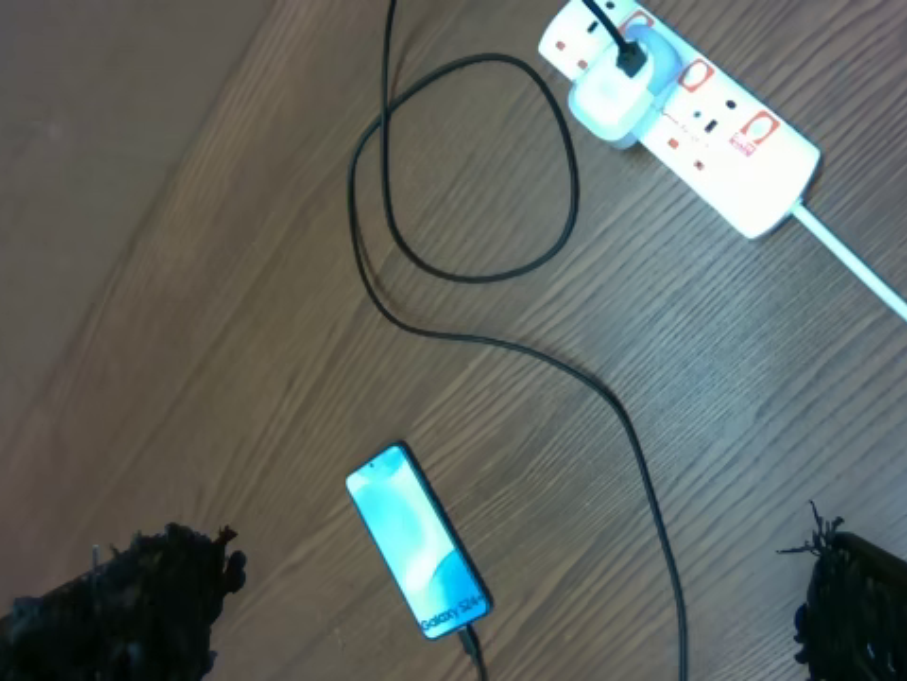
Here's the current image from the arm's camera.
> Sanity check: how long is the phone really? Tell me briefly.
The longest measurement of the phone is around 6.3 inches.
